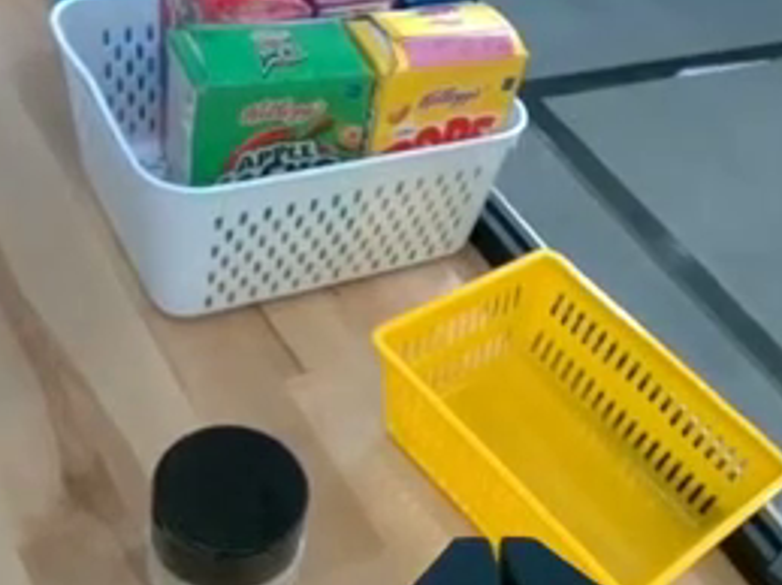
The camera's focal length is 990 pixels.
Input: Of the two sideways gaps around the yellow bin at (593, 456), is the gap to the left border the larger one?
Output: yes
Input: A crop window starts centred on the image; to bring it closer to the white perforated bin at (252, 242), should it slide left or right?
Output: left
